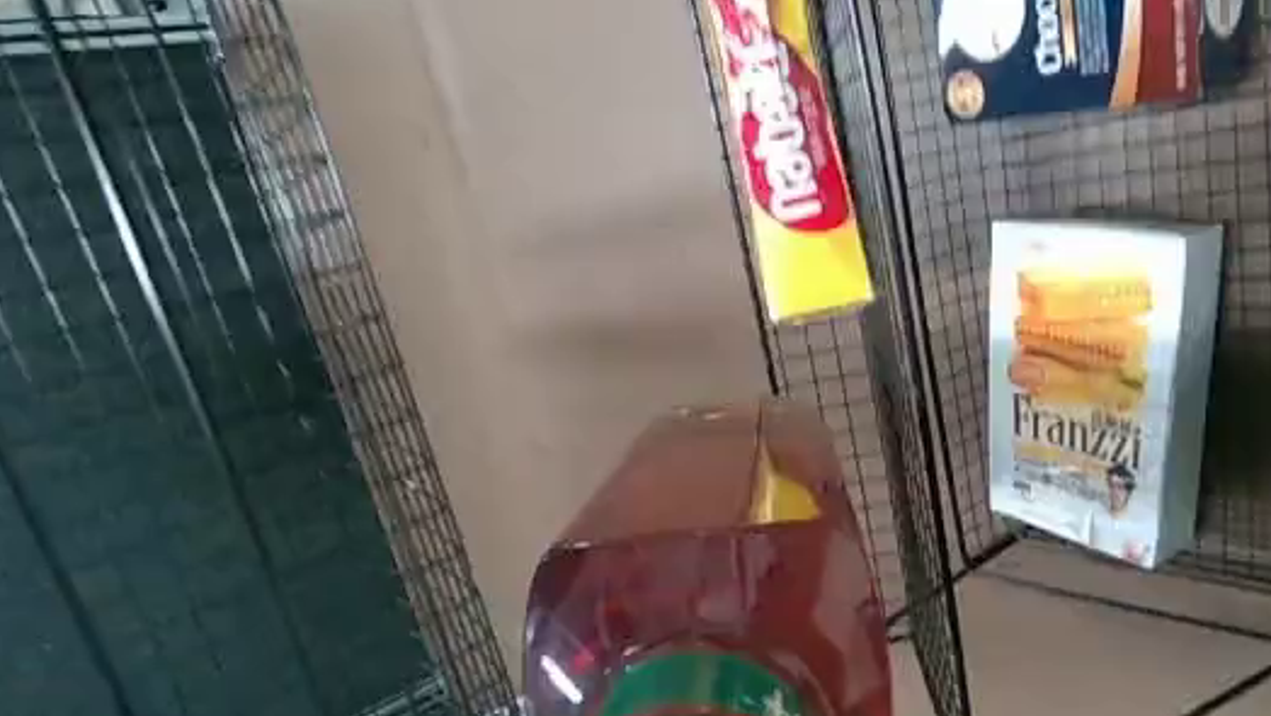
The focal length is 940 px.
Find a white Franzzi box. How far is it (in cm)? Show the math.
Pixel: (1102, 304)
Edge pixels: (1095, 550), (1107, 225)
Size in the image = √((1107 − 1095)² + (550 − 225)²) = 325 px
Real size ≈ 15.8 cm
Distance = focal length × real size / size in the image = 940 × 15.8 / 325 = 45.7 cm
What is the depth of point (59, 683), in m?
1.449
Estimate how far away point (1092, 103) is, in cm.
38.1
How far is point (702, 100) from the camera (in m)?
0.647
